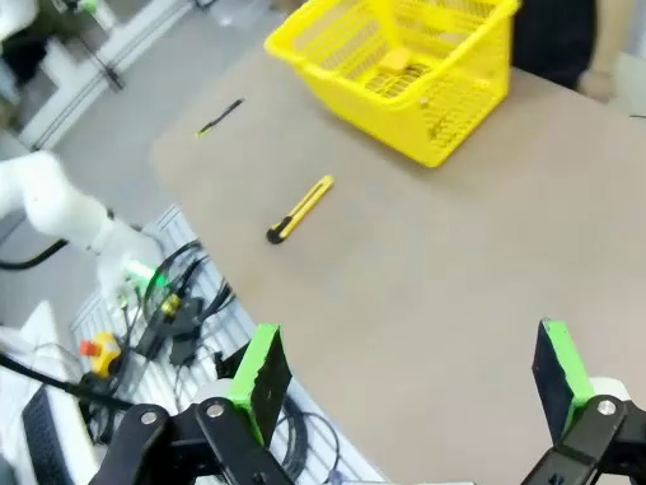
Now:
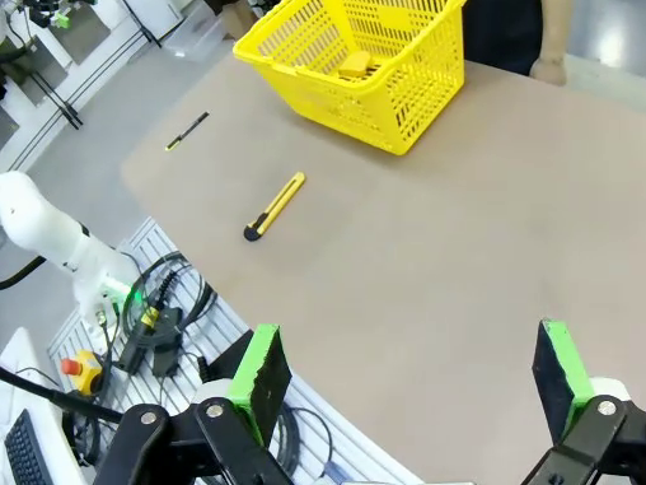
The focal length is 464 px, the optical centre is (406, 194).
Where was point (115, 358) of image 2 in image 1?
[133, 343]
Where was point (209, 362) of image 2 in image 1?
[225, 357]
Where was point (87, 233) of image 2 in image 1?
[112, 217]
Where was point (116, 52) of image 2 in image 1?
[160, 17]
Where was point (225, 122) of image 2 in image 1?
[259, 112]
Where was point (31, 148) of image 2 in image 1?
[71, 109]
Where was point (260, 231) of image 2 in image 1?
[282, 234]
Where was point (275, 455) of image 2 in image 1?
[279, 456]
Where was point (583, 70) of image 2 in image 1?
[633, 70]
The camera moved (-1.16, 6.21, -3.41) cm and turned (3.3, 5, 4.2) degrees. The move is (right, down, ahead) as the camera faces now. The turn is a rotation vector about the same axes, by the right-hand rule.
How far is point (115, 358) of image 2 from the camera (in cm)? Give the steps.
Match in image 1: (133, 343)
Lens distortion: too large to triangulate
Depth by eye ≈ 82.4 cm
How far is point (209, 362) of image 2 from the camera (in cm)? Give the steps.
Match in image 1: (225, 357)
Lens distortion: too large to triangulate
Depth by eye ≈ 78.2 cm
